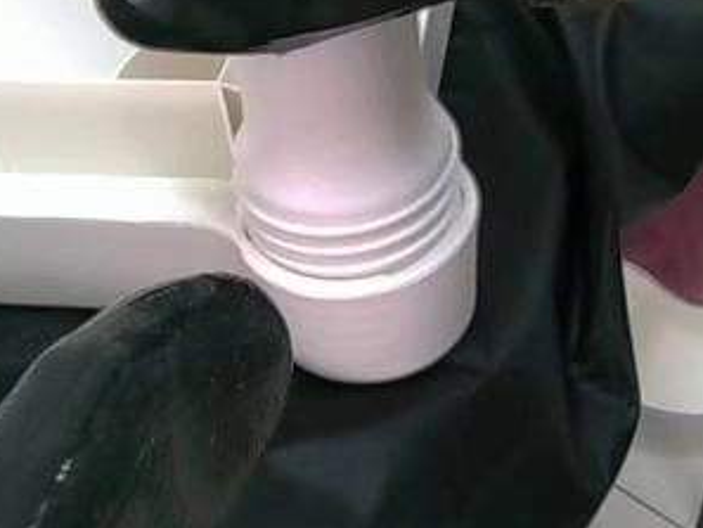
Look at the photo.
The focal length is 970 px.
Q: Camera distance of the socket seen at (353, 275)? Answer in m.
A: 0.179 m
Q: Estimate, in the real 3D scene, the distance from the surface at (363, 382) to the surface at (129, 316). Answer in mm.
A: 112 mm
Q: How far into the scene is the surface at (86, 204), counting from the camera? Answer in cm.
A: 19.6 cm
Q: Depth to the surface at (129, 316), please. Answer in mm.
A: 83 mm
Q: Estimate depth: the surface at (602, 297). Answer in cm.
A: 22.1 cm
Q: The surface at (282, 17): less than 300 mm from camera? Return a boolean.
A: True
